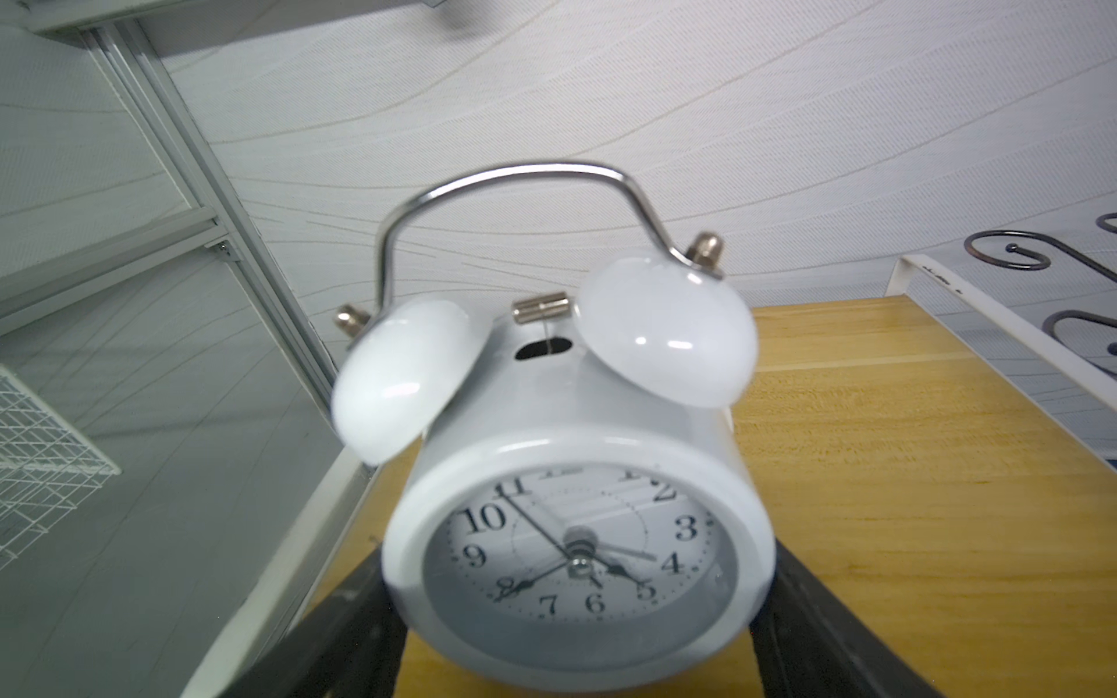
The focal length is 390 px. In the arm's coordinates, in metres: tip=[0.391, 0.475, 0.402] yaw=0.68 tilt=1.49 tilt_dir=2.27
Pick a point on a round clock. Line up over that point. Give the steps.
Round clock: at (579, 541)
Spot straight below the gripper: (574, 563)
Offset right in the picture ≈ 0.003 m
Offset up in the picture ≈ -0.005 m (as if seen from straight overhead; perspective puts the point's pixel above the landing spot)
Picture right, in the arm's axes = (cos(yaw), sin(yaw)) = (cos(0.68), sin(0.68)) = (0.778, 0.629)
Picture up, in the arm's axes = (-sin(yaw), cos(yaw)) = (-0.629, 0.778)
Move = offset right · picture right + offset up · picture up = 0.003 · (0.778, 0.629) + (-0.005) · (-0.629, 0.778) = (0.005, -0.002) m
Goal = tip + move = (0.391, 0.475) + (0.005, -0.002) = (0.396, 0.473) m
Length of the move = √(0.005² + (-0.002)²) = 0.005 m
Lined up already (within 0.02 m)? 0.005 < 0.02, so yes
